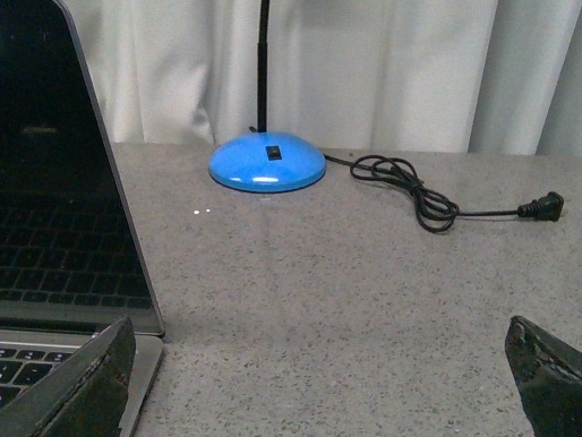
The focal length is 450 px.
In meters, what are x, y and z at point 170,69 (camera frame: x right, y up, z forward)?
(-0.154, 0.191, 0.573)

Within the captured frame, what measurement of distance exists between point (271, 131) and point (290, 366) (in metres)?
0.353

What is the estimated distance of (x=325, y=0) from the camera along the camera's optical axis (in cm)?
53.5

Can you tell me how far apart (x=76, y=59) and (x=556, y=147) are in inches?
26.04

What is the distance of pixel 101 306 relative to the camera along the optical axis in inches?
11.35

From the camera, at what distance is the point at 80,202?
0.223 m

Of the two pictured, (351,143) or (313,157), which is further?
(351,143)

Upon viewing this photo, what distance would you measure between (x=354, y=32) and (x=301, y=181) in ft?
0.668

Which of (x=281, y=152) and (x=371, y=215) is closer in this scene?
(x=371, y=215)

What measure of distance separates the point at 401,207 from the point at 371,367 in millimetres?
227

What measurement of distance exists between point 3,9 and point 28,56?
0.017 metres

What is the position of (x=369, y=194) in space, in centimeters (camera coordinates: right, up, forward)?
(8.8, 2.7, 51.3)

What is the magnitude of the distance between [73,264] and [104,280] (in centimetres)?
2.0

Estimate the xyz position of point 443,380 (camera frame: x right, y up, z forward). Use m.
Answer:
(0.097, -0.104, 0.289)

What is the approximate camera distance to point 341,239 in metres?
0.430

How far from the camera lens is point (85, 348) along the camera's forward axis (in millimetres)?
80

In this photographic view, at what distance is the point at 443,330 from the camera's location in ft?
1.080

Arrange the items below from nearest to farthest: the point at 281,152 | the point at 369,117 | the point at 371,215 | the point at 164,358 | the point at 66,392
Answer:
the point at 66,392, the point at 164,358, the point at 371,215, the point at 281,152, the point at 369,117

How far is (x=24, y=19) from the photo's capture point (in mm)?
161

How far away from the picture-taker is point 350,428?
0.257m

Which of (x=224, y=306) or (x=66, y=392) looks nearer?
(x=66, y=392)

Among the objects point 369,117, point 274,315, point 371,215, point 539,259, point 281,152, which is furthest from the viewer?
point 369,117

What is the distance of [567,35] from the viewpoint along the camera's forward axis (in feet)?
1.814
